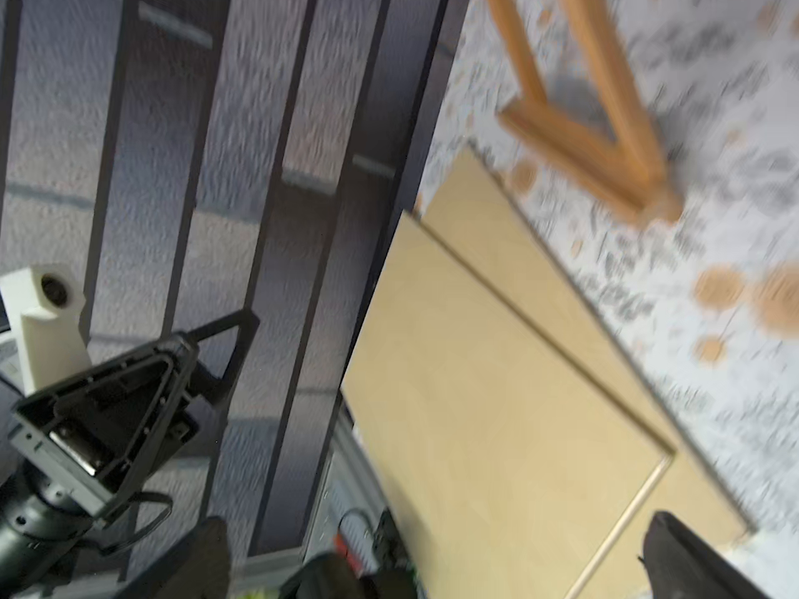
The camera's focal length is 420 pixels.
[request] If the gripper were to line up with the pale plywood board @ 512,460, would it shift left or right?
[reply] The answer is right.
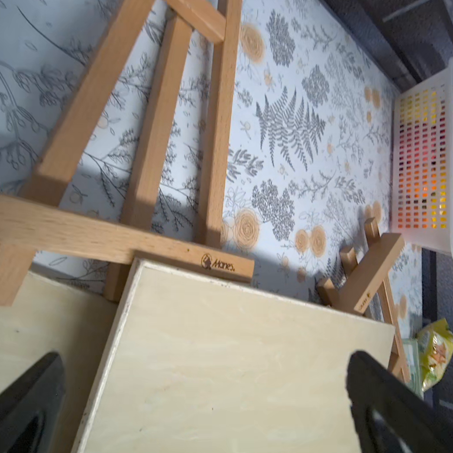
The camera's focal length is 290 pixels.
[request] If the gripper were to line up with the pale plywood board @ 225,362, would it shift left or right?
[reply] The answer is right.
